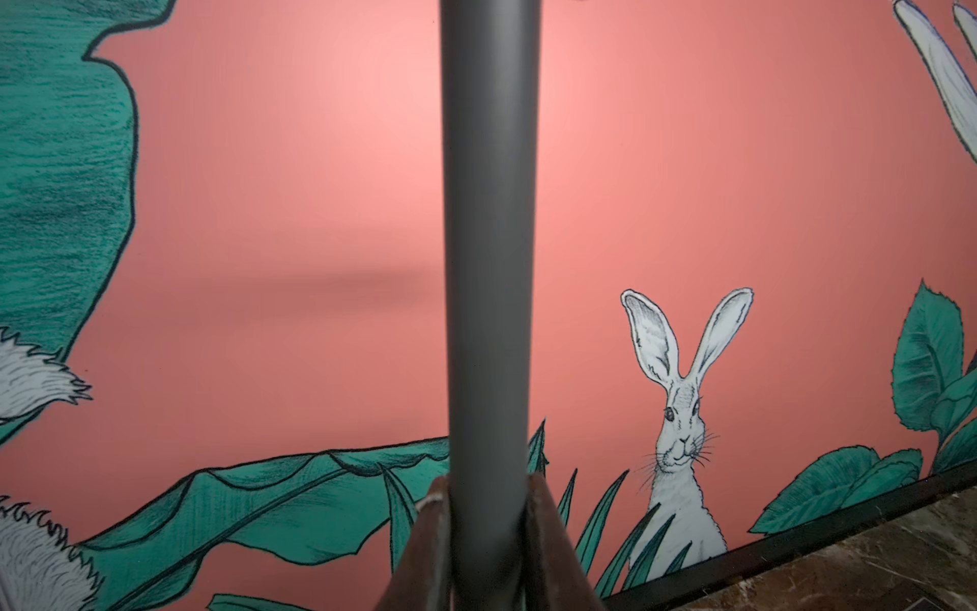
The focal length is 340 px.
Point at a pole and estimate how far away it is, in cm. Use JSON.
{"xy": [490, 30], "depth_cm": 5.1}
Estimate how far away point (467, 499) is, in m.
0.07
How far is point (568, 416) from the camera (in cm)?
31.0
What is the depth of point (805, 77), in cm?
32.6
